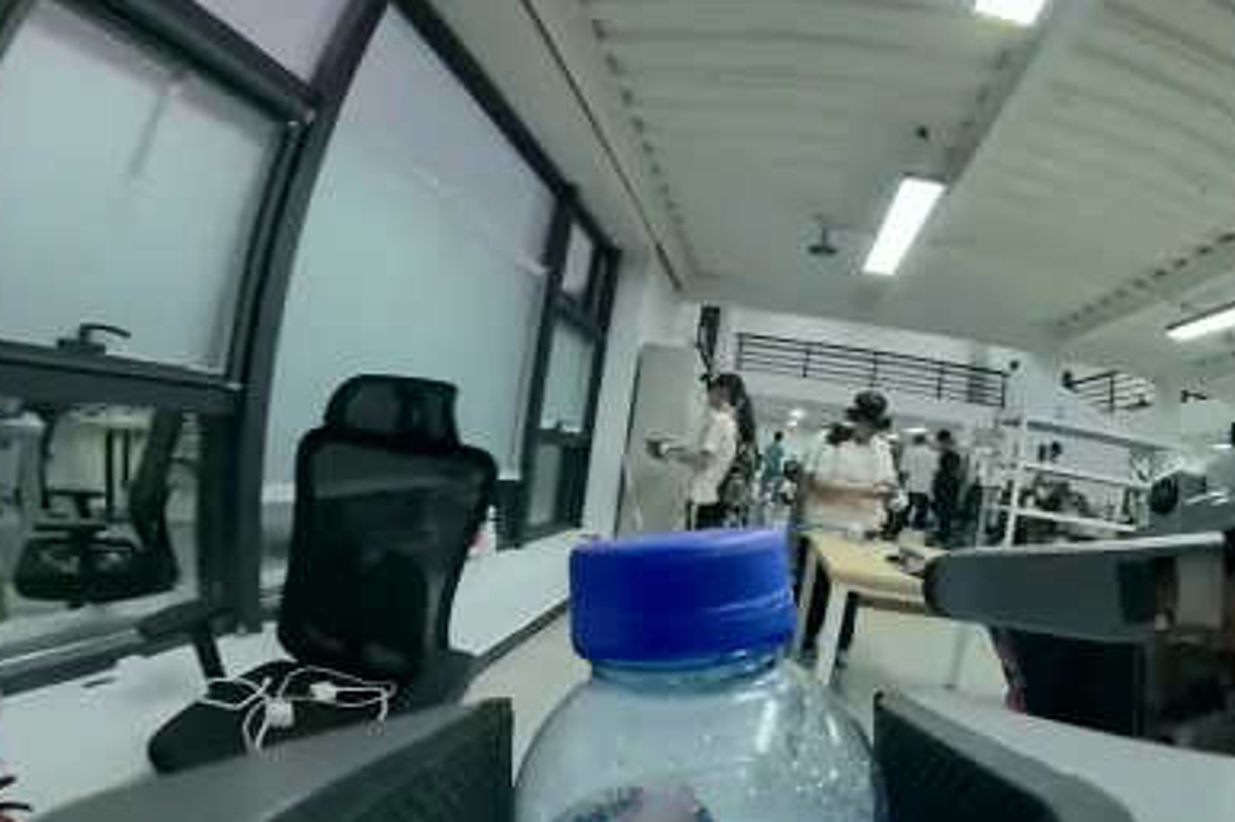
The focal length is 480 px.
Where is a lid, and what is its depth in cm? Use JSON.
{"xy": [689, 596], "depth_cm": 6.8}
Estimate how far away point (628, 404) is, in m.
3.653
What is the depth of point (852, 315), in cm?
440.0
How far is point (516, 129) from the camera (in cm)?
204.7
